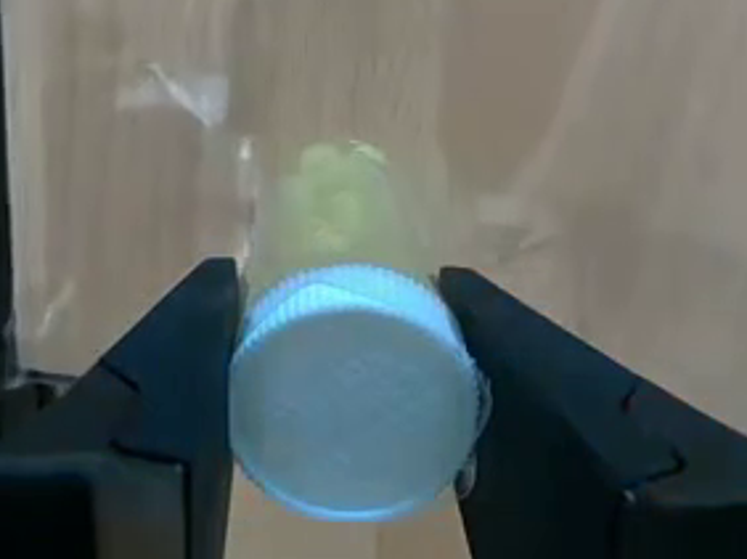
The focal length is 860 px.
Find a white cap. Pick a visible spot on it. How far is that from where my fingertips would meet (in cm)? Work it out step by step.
Where the fingertips would meet: pixel (352, 308), depth ≈ 11.0 cm
White cap: pixel (356, 385), depth ≈ 8.3 cm
Ahead = object depth - fingertip depth = 8.3 - 11.0 = -2.7 cm
Right of the fingertips ≈ -0.2 cm
Down from the fingertips ≈ 0.3 cm
Distance = sqrt(ahead^2 + right^2 + down^2) = sqrt((-2.7)^2 + (-0.2)^2 + 0.3^2) = 2.7 cm
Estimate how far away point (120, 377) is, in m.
0.073
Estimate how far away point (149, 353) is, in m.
0.078
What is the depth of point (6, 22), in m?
0.184
